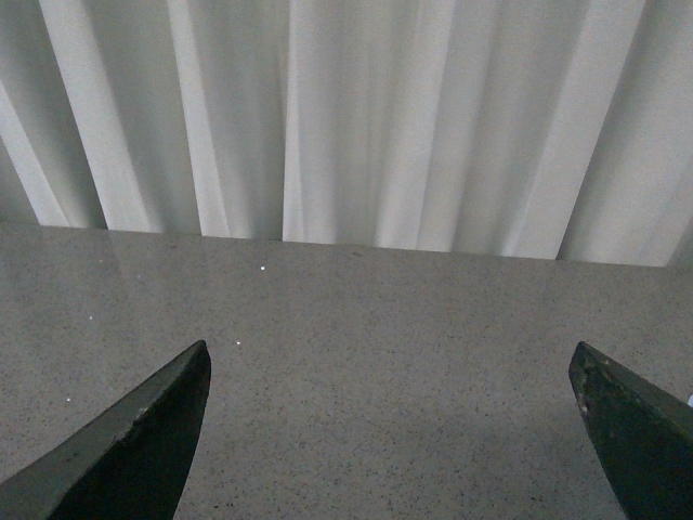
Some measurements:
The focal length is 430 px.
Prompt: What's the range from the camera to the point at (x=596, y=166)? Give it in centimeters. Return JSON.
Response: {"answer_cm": 60.7}

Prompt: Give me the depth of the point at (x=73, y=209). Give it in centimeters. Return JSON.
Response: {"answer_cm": 70.3}

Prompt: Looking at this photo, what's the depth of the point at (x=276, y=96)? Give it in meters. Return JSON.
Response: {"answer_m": 0.594}

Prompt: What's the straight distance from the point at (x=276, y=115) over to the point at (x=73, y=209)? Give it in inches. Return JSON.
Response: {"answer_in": 15.0}

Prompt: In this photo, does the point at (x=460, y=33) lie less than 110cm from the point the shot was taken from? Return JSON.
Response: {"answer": true}

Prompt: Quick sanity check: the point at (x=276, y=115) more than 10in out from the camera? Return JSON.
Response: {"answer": true}

